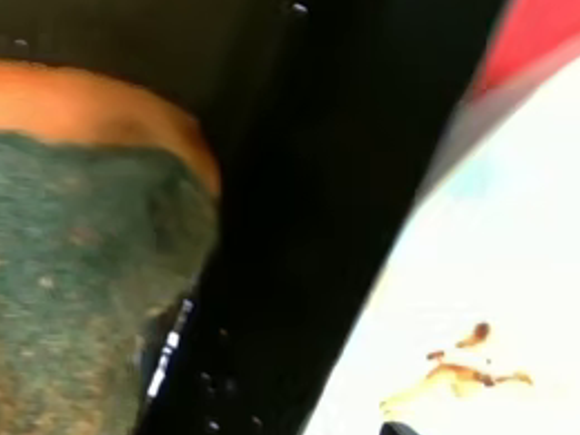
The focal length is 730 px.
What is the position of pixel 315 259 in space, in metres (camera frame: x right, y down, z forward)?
(0.003, 0.006, 0.113)

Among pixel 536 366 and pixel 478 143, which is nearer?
pixel 478 143

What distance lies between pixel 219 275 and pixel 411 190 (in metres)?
0.045

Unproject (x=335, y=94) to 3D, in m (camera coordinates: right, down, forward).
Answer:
(0.006, -0.019, 0.114)

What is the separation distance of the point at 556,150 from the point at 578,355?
2.27 inches

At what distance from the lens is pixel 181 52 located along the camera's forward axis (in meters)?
0.120

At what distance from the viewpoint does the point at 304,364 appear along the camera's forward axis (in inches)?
4.42

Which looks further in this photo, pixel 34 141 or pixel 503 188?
pixel 503 188

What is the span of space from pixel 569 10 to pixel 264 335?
85mm

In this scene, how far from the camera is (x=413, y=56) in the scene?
10.2 cm

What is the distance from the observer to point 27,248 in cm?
9.2

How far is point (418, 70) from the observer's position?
10.1 centimetres

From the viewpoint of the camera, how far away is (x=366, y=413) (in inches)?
6.84

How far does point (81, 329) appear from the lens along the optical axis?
99 mm

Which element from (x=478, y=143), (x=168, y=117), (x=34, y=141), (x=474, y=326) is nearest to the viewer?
(x=34, y=141)

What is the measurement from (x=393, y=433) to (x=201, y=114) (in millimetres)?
61

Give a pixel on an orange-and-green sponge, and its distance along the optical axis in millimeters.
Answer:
[41, 295], 95 millimeters

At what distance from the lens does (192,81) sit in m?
0.122
